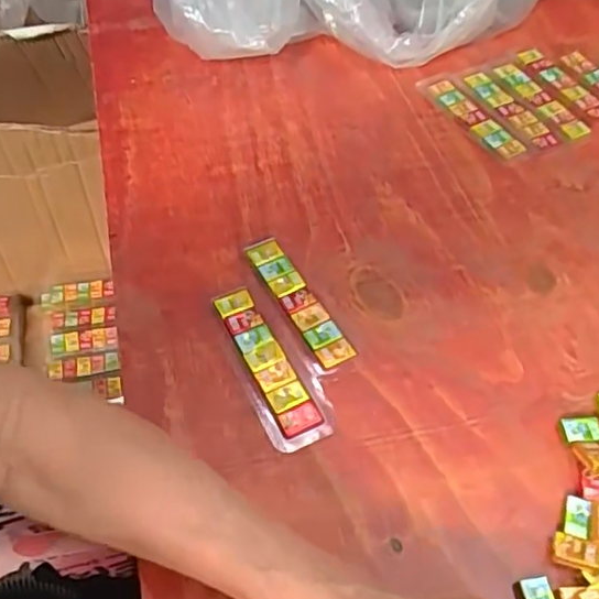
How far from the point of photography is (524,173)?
1.860 feet

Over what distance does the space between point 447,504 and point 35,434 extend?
0.244 m

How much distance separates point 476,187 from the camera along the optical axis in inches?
21.86

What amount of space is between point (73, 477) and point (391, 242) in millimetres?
312

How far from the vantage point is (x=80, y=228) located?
80.8cm

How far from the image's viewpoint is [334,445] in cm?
40.8

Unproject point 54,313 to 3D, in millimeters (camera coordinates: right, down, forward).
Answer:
(-331, 19, 859)

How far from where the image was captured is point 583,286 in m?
0.502

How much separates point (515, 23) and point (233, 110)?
1.103 feet

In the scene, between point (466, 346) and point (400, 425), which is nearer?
point (400, 425)

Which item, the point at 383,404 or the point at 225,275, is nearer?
the point at 383,404

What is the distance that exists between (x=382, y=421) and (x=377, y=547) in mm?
82

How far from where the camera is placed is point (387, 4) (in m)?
0.683

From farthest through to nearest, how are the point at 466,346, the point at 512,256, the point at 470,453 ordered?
the point at 512,256 → the point at 466,346 → the point at 470,453

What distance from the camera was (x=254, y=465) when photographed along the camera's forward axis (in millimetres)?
401

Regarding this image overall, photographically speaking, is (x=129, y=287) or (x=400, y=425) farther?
(x=129, y=287)

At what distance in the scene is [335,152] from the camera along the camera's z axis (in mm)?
581

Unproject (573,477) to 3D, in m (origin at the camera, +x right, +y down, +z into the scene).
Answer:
(0.172, 0.112, 0.399)

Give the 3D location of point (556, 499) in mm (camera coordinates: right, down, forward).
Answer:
(159, 123, 391)

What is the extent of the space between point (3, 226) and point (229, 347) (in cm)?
48.2

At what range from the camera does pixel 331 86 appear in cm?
63.7

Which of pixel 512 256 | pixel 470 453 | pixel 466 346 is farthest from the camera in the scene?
pixel 512 256

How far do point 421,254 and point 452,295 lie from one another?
1.73 inches
